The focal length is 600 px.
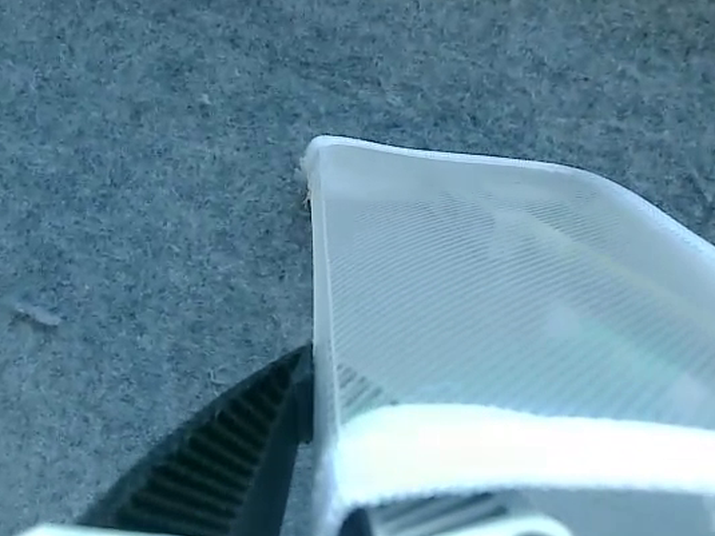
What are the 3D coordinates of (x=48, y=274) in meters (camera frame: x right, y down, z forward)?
(-0.145, 0.003, 0.279)

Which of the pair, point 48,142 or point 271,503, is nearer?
point 271,503

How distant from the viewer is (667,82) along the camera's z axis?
0.959 ft

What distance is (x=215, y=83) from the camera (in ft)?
0.938

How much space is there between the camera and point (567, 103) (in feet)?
0.954

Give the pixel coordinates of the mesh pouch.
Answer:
(507,290)

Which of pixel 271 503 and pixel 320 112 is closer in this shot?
pixel 271 503

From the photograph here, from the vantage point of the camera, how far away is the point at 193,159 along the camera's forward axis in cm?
28.3

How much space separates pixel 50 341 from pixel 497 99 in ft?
0.783

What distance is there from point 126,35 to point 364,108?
0.119 metres

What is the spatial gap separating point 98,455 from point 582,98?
0.281m

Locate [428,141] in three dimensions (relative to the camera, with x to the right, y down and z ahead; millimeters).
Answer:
(33, -60, 288)

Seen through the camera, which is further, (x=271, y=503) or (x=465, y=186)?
(x=465, y=186)

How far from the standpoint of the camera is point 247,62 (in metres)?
0.287

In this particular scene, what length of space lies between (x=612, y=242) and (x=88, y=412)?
0.246 meters

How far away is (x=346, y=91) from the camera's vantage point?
0.944 ft

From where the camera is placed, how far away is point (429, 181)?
0.880ft

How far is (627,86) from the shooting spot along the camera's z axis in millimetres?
292
